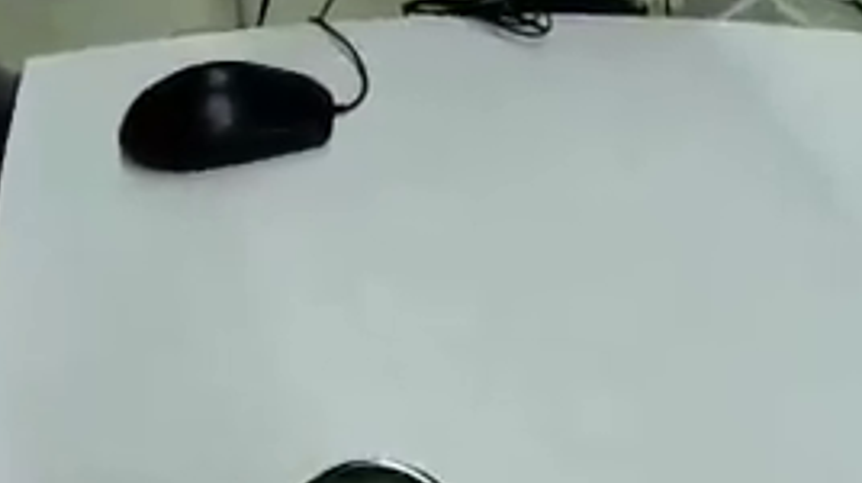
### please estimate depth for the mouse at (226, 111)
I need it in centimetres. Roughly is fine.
34

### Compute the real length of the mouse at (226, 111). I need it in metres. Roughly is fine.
0.11

